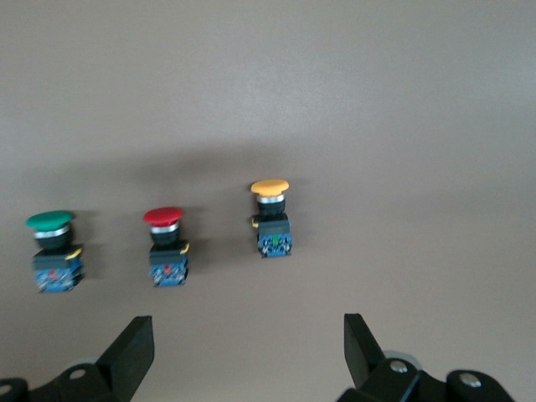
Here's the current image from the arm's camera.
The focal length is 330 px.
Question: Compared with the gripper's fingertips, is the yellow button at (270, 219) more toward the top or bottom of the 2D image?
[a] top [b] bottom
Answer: [a] top

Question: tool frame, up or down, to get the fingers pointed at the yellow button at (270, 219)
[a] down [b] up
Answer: [b] up

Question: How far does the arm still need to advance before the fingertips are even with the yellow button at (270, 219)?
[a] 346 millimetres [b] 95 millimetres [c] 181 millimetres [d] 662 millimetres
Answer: [c] 181 millimetres

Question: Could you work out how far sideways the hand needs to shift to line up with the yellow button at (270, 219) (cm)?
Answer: right 1.3 centimetres

